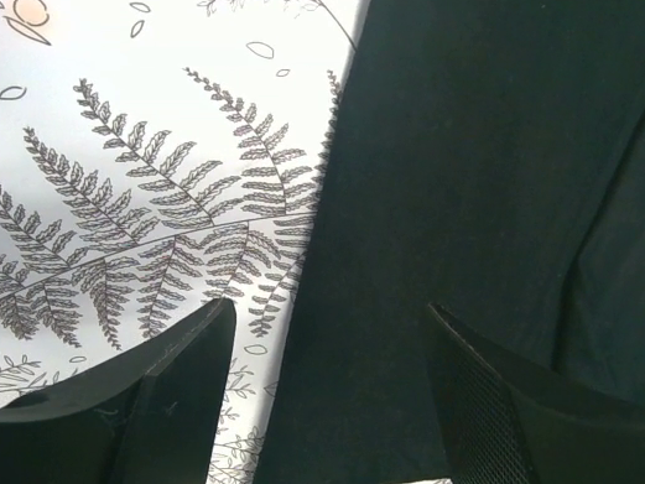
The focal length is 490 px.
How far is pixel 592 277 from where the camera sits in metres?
0.232

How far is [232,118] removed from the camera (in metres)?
0.148

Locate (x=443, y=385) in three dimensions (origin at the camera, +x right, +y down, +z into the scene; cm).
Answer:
(3.1, 3.7, 12.3)

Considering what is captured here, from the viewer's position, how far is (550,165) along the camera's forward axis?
196 millimetres

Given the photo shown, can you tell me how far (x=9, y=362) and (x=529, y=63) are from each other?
0.670ft

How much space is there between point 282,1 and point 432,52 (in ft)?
0.169

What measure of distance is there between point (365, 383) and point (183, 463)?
0.120 meters

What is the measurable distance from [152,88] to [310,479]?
0.607 feet

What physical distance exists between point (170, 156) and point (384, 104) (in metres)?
0.071

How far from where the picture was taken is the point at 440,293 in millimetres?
206

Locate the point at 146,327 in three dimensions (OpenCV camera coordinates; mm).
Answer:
(-61, 30, 168)

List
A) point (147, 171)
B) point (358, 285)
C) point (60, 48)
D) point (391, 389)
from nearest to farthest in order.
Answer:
point (60, 48) → point (147, 171) → point (358, 285) → point (391, 389)

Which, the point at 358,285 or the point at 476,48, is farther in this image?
the point at 358,285

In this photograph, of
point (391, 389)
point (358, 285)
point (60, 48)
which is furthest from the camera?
point (391, 389)

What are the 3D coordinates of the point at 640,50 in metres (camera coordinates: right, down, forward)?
(0.123, -0.074, 0.185)

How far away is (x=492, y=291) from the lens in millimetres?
215

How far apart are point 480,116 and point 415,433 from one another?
157 millimetres

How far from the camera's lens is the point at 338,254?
181mm

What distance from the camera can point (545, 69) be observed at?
0.175m

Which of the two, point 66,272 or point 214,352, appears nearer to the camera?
point 214,352

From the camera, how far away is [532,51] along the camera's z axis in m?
0.171

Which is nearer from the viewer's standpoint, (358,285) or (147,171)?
(147,171)

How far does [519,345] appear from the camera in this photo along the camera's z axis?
0.238 metres
